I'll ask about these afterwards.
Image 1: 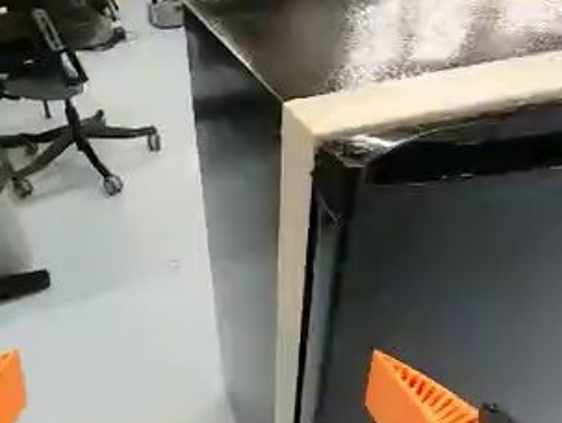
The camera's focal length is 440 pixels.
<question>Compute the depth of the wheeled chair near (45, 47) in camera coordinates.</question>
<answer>46.0in</answer>
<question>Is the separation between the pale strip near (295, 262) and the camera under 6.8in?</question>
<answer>no</answer>
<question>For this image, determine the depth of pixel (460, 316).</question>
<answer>12.8in</answer>
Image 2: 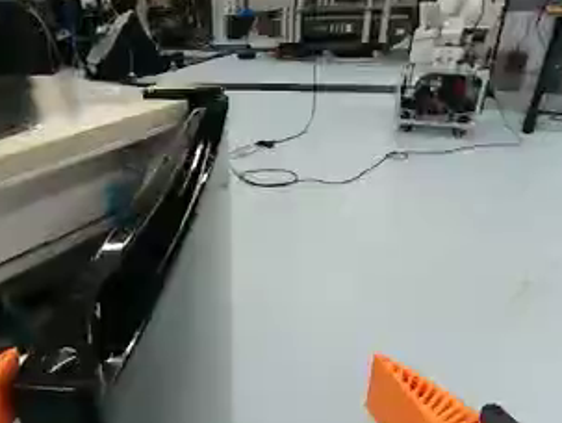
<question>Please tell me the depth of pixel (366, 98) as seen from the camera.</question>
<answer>173.3in</answer>
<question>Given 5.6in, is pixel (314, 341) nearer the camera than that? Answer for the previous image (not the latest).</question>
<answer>no</answer>
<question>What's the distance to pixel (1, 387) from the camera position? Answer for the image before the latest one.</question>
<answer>5.4in</answer>
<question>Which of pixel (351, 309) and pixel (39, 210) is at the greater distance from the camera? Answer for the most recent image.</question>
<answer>pixel (351, 309)</answer>
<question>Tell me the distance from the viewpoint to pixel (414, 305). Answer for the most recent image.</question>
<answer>60.1in</answer>
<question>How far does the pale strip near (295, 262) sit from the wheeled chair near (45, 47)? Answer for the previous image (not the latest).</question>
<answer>46.2in</answer>
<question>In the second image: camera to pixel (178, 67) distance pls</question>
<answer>243.3in</answer>
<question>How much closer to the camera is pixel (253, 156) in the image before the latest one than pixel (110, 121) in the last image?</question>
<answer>3.2in</answer>
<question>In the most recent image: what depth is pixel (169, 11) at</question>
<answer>314.7in</answer>
